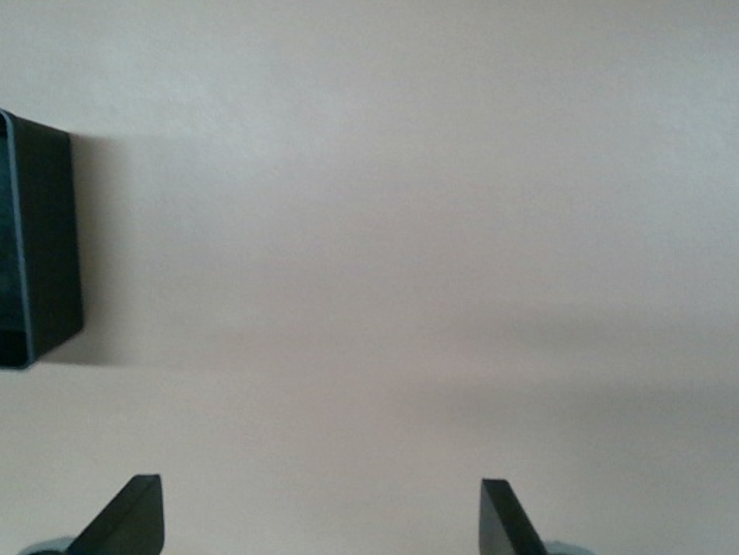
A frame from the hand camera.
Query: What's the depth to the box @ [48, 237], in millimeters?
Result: 528 mm
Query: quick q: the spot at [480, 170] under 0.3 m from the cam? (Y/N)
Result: N
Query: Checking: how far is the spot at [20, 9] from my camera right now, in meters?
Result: 0.561 m
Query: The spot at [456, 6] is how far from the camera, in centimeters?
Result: 53.2 cm
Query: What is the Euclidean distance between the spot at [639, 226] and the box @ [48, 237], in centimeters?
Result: 59.3 cm
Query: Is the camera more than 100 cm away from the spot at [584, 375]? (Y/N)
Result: N
